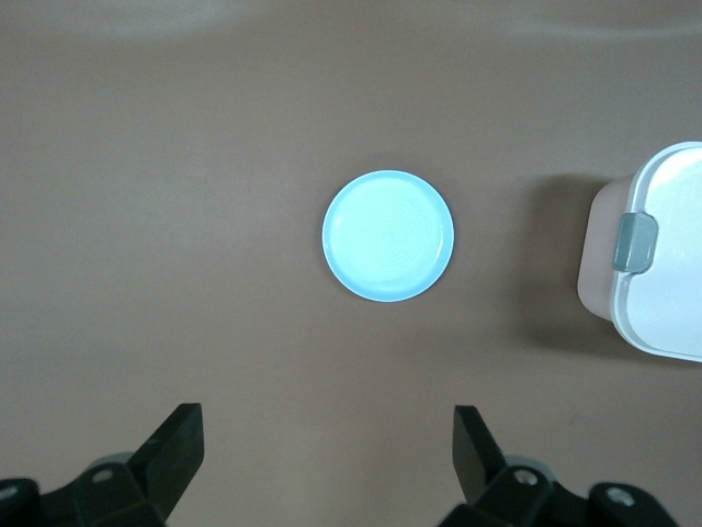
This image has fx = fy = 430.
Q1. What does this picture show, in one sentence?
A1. A light blue round dish and a white container with a grey clip sit on a plain greyish-brown surface, with two black gripper fingers at the bottom edge.

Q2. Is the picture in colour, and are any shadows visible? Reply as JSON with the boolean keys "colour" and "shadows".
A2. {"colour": true, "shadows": true}

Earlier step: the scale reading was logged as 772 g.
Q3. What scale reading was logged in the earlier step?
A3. 772 g

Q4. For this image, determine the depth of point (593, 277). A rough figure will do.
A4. 22 in

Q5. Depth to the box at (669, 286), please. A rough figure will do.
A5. 18 in

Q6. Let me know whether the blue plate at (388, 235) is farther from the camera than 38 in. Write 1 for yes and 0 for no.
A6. 0

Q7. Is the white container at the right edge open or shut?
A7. The white container is shut, with its lid on.

